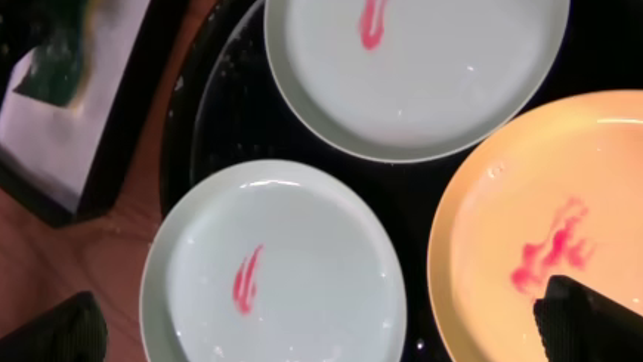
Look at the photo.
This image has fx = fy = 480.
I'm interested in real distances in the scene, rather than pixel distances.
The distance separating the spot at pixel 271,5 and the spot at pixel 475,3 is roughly 13.3 centimeters.
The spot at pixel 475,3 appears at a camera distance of 28.1 centimeters.
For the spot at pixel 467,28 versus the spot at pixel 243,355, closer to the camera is the spot at pixel 467,28.
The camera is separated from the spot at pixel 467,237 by 28.1 centimeters.
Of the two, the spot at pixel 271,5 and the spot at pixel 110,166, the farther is the spot at pixel 110,166.
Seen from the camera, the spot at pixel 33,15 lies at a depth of 36.2 centimeters.
